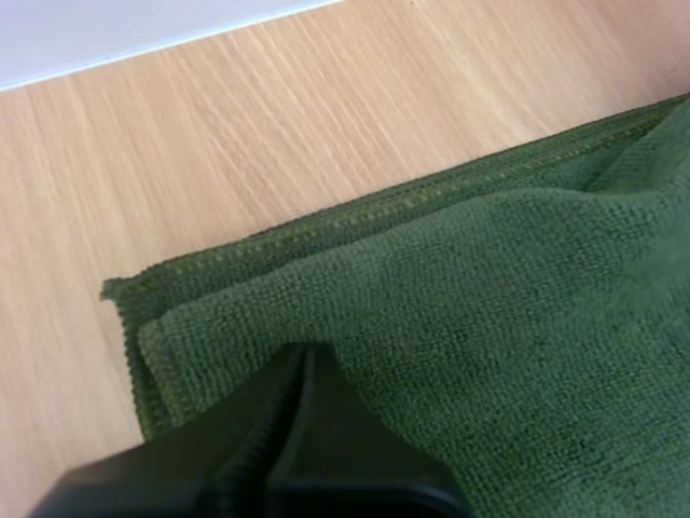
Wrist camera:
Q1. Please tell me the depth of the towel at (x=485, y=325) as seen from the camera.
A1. about 13.1 cm

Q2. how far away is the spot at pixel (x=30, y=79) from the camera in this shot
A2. about 13.7 cm

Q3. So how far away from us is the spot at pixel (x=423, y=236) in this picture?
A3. about 13.6 cm

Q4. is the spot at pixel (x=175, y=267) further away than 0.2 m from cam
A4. nope

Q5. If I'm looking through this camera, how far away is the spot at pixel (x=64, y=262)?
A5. about 12.5 cm

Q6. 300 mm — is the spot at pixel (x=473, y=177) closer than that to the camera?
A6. yep

